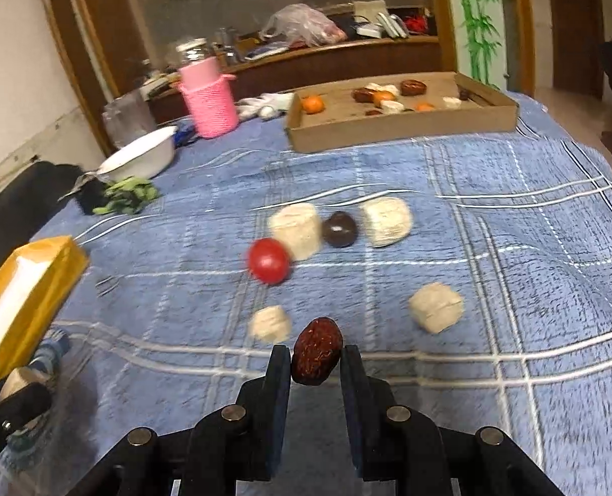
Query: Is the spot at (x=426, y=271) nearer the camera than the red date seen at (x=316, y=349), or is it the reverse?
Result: The red date seen at (x=316, y=349).
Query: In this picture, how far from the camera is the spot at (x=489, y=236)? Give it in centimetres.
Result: Around 18.3 cm.
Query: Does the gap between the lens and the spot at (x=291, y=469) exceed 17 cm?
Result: No.
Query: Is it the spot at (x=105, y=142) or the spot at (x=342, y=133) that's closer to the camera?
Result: The spot at (x=342, y=133).
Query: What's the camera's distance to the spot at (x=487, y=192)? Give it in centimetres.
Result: Around 23.4 cm.
